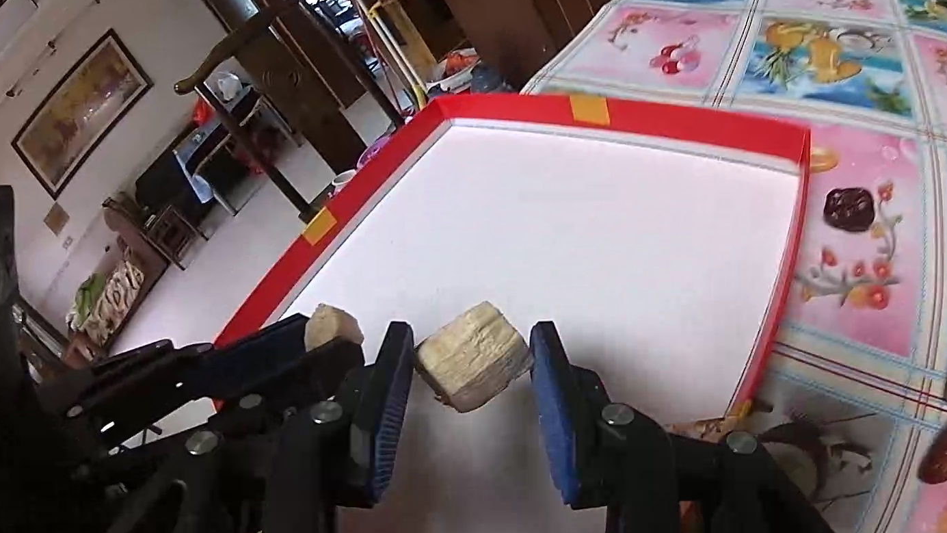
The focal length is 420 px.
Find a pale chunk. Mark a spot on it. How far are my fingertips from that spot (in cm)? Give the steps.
Where the fingertips would meet: at (472, 345), depth ≈ 12.9 cm
Pale chunk: at (474, 354), depth ≈ 11.1 cm
Ahead = object depth - fingertip depth = 11.1 - 12.9 = -1.8 cm
Right of the fingertips ≈ 0.1 cm
Down from the fingertips ≈ -0.3 cm
Straight-line distance = √(ahead² + right² + down²) = √((-1.8)² + 0.1² + (-0.3)²) = 1.8 cm
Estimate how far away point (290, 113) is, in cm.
99.7
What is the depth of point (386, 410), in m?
0.08
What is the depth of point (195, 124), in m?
3.34
